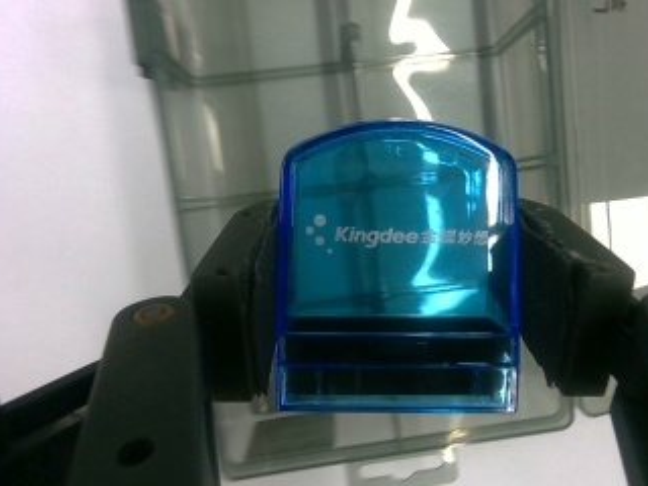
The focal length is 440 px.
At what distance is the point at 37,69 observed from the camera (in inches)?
7.23

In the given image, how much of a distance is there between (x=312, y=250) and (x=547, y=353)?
4.9 centimetres

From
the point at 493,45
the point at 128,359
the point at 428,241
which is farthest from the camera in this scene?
the point at 493,45

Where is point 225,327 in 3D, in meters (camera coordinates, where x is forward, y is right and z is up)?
(0.076, -0.016, -0.014)

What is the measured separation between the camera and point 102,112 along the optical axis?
0.606 ft

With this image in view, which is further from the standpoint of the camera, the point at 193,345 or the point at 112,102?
the point at 112,102

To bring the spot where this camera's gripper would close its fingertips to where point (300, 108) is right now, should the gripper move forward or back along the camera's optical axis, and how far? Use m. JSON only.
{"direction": "forward", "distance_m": 0.071}

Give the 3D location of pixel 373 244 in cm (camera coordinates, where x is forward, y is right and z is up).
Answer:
(8.5, 1.0, 0.0)

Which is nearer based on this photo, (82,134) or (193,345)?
(193,345)

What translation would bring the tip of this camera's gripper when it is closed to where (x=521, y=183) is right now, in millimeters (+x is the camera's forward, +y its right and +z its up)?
(67, 65, 32)

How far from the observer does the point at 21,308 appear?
194mm

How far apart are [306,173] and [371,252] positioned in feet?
0.065

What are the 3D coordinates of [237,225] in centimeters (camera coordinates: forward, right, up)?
(9.2, -1.7, 0.4)

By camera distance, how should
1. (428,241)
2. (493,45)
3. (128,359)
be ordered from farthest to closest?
1. (493,45)
2. (428,241)
3. (128,359)

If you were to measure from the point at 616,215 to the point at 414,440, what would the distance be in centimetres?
13.0

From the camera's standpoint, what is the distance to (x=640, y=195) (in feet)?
0.599

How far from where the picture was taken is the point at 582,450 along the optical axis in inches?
7.82

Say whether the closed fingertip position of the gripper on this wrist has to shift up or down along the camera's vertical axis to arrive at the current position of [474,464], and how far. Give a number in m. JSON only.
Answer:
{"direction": "down", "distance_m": 0.097}

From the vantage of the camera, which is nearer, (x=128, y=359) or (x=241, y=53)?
(x=128, y=359)

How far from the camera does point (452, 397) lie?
0.264 feet

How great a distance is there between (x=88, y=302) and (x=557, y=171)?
20.7 cm

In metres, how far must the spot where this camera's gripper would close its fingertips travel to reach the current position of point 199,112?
0.116

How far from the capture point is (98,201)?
18.8 centimetres

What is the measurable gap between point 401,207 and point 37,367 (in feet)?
0.609

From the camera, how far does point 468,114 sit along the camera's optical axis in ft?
0.592

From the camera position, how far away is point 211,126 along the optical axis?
0.184 m

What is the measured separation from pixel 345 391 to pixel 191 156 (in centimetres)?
13.2
